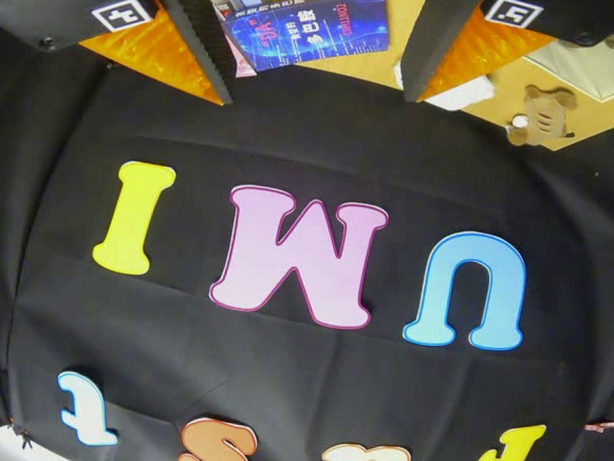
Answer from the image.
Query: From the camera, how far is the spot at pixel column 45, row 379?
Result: 67.4 cm
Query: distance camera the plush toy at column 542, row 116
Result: 58.3 cm
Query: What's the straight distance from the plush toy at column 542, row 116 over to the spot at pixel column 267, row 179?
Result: 64.2 cm
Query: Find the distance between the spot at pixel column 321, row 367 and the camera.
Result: 71.5 cm
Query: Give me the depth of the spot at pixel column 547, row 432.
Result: 71.8 cm
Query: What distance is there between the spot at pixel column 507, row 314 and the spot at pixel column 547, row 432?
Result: 57.2 cm
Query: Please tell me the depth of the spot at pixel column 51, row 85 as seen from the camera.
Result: 67.0 cm
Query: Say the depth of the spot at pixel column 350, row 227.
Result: 75.2 cm
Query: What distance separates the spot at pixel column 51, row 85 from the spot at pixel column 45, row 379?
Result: 92.7 cm
